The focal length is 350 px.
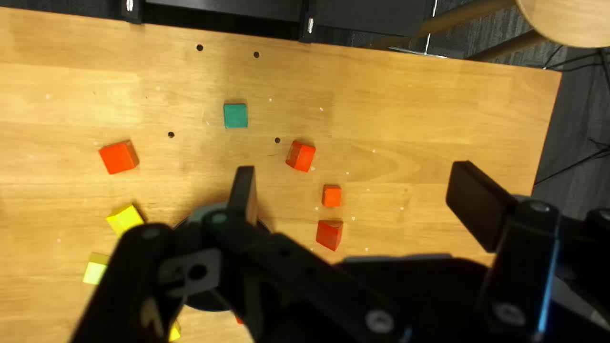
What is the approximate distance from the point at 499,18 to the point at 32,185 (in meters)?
1.812

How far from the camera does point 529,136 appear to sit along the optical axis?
66.7 cm

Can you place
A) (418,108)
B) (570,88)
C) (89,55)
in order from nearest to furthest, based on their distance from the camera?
(89,55) < (418,108) < (570,88)

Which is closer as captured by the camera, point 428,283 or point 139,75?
point 428,283

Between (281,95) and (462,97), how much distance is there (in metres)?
0.323

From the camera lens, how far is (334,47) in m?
0.566

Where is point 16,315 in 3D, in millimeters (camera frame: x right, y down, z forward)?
(-444, 220, 540)

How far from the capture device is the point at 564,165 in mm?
1860

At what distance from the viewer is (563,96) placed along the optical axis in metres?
1.777

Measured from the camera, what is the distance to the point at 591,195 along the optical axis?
1926 millimetres

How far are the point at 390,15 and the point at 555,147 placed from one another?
1.640 m

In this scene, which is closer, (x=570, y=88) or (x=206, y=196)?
(x=206, y=196)

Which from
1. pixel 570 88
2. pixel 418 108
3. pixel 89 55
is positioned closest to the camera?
pixel 89 55

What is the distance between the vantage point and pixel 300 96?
0.569m

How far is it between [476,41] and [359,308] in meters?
1.797

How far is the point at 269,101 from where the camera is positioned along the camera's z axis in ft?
1.841

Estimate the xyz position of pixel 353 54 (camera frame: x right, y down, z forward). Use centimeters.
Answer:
(8.0, -19.5, 57.4)

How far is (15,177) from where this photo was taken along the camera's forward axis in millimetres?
512

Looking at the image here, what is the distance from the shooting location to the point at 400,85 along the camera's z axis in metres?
0.598

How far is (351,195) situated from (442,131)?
201 mm

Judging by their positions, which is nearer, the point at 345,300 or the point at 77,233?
the point at 345,300

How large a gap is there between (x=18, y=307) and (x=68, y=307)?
2.73 inches

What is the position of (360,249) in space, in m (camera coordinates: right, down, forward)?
(0.105, 0.143, 0.652)
